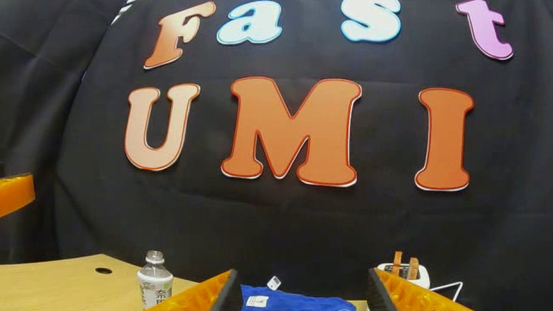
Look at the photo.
| the spot at (82, 118)-the spot at (426, 41) closer to camera | spot at (426, 41) |
| the spot at (276, 0)-the spot at (412, 232) closer to camera | spot at (412, 232) |
| the spot at (344, 228)-the spot at (147, 101) closer to camera | spot at (344, 228) |
| the spot at (257, 231) camera range (inches) | 27.6 |
